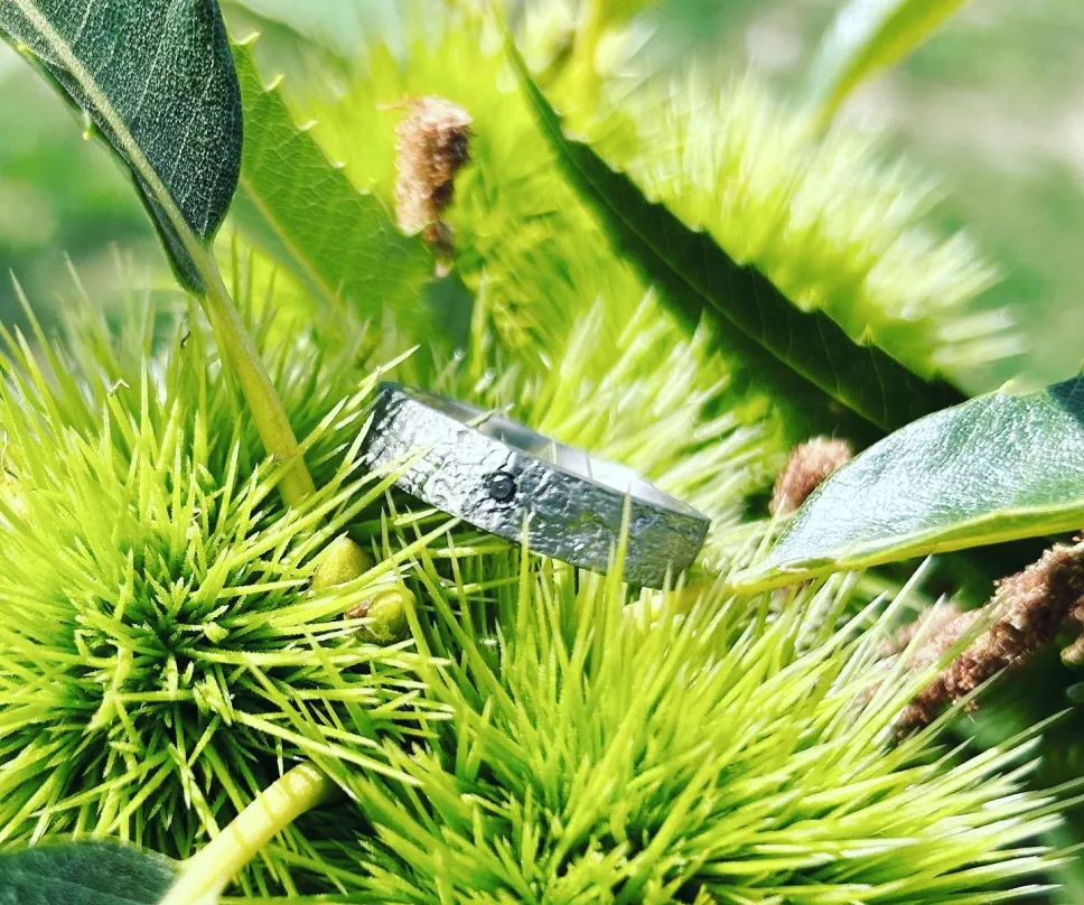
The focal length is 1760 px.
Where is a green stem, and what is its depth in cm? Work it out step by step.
Location: (257, 386)
Edge pixels: (207, 257), (304, 496)
Span in the image = √((304 - 207)² + (496 - 257)²) = 258 px
Actual span ≈ 1.6 cm
Distance = focal length · actual span / span in the image = 1760 · 1.6 / 258 = 10.9 cm
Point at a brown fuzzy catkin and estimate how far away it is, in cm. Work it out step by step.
Location: (429, 164)
Edge pixels: (419, 232), (438, 98)
Span in the image = √((438 - 419)² + (232 - 98)²) = 135 px
Actual span ≈ 1.0 cm
Distance = focal length · actual span / span in the image = 1760 · 1.0 / 135 = 13.0 cm
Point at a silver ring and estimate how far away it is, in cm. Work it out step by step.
Location: (530, 487)
Edge pixels: (372, 423), (694, 554)
Span in the image = √((694 - 372)² + (554 - 423)²) = 348 px
Actual span ≈ 2.2 cm
Distance = focal length · actual span / span in the image = 1760 · 2.2 / 348 = 11.1 cm
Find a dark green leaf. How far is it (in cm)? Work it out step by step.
Location: (743, 300)
Edge pixels: (507, 42), (900, 425)
Span in the image = √((900 - 507)² + (425 - 42)²) = 549 px
Actual span ≈ 3.8 cm
Distance = focal length · actual span / span in the image = 1760 · 3.8 / 549 = 12.2 cm
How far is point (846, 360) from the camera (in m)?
0.125
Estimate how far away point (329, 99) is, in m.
0.148
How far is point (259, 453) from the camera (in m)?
0.113
